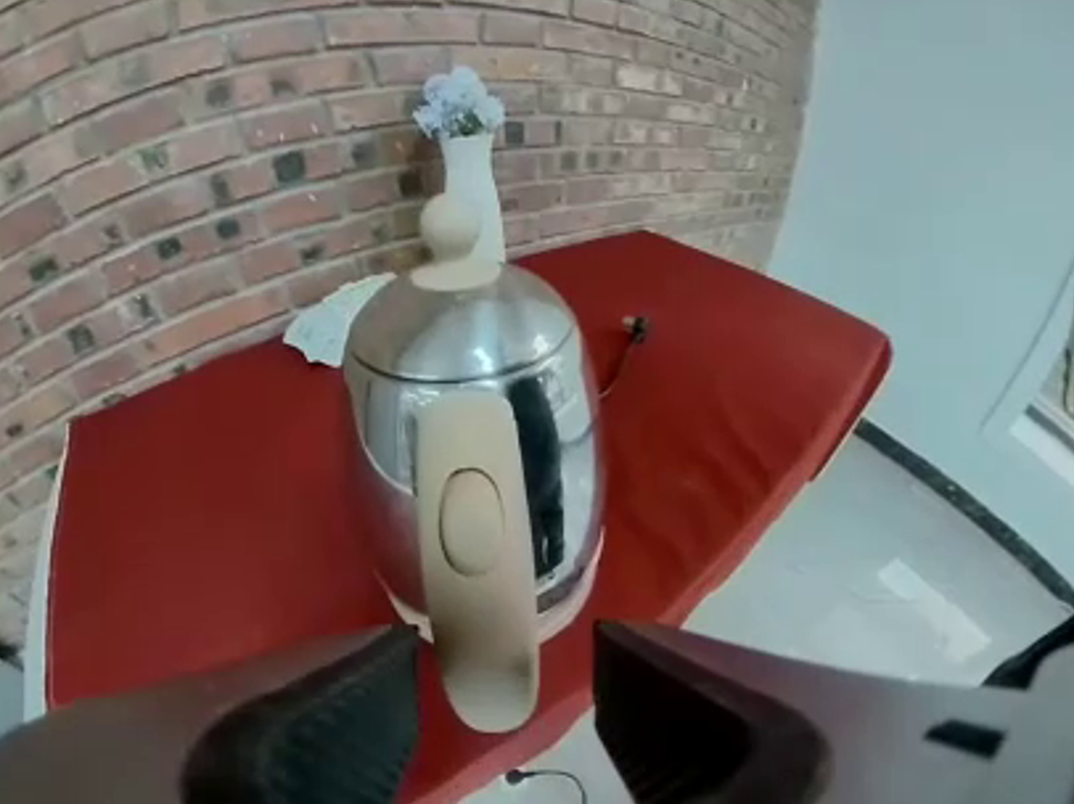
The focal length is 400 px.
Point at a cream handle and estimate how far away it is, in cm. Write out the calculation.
Position in the image: (472, 495)
Endpoints: (423, 565), (531, 557)
Size in pixels = √((531 − 423)² + (565 − 557)²) = 108 px
Physical size ≈ 3.0 cm
Depth = focal length × physical size ÷ size in pixels = 400 × 3.0 ÷ 108 = 11.1 cm
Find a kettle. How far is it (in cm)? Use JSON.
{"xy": [472, 382], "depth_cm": 13.9}
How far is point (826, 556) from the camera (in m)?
1.01
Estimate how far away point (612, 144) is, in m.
0.72
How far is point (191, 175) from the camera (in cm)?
38.7
